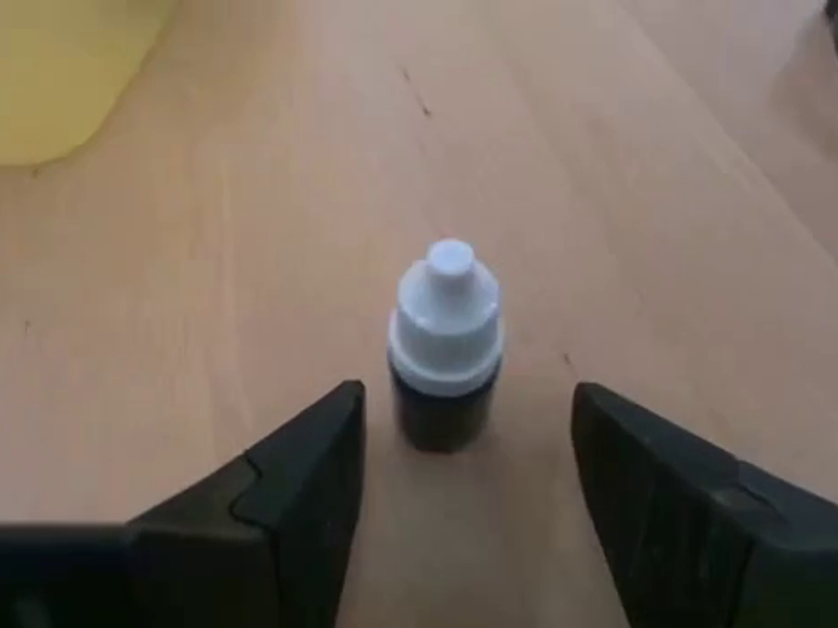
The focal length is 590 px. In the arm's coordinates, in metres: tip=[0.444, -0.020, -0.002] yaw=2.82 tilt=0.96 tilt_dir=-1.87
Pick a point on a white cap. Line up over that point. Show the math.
White cap: pixel (445, 331)
Spot straight below the gripper: (470, 420)
Offset right in the picture ~ -0.005 m
Offset up in the picture ~ -0.006 m, ignoring height (the point only appears above the landing spot because of the viewpoint)
Picture right, in the arm's axes = (cos(yaw), sin(yaw)) = (cos(2.82), sin(2.82)) = (-0.949, 0.316)
Picture up, in the arm's axes = (-sin(yaw), cos(yaw)) = (-0.316, -0.949)
Move = offset right * picture right + offset up * picture up = -0.005 * (-0.949, 0.316) + (-0.006) * (-0.316, -0.949) = (0.007, 0.004) m
Goal = tip + move = (0.444, -0.020) + (0.007, 0.004) = (0.451, -0.016) m
Distance to move = sqrt(0.007**2 + 0.004**2) = 0.008 m
Already lined up (within 0.02 m)? 0.008 < 0.02, so yes
